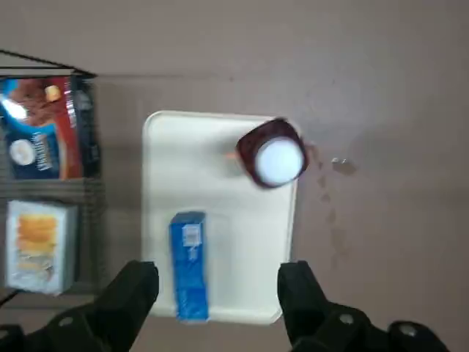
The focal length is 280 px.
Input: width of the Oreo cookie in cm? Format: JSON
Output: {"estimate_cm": 5}
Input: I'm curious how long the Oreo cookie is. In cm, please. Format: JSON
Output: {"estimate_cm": 19}
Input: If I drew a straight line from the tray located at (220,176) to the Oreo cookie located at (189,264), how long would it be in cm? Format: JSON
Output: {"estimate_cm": 16}
